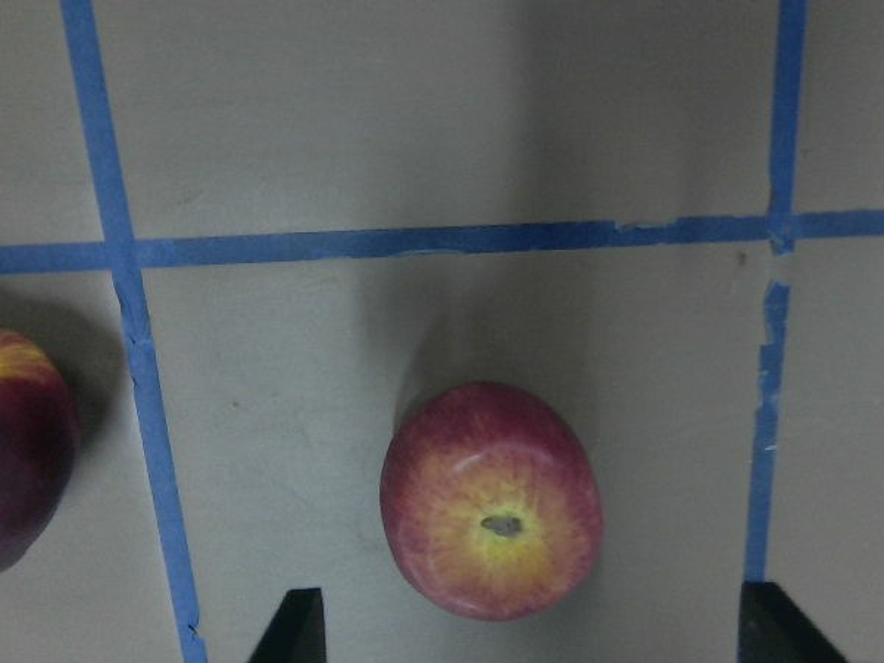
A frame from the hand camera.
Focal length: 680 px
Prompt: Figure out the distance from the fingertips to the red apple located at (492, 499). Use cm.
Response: 5.3 cm

